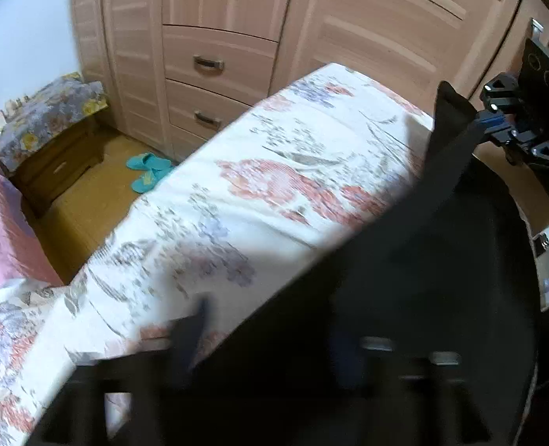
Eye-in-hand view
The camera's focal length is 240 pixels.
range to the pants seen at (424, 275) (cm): 15.7
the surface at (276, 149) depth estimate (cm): 21.2
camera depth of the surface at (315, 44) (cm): 41.3
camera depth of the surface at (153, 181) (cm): 97.7
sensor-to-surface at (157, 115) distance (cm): 83.0
